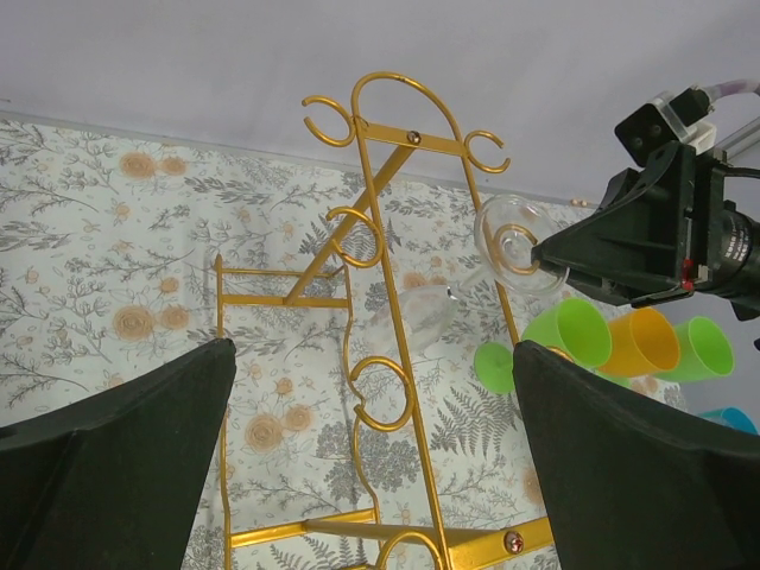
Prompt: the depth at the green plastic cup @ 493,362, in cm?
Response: 66 cm.

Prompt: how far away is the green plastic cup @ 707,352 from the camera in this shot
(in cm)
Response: 65 cm.

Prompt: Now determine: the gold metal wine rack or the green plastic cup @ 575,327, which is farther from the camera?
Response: The gold metal wine rack.

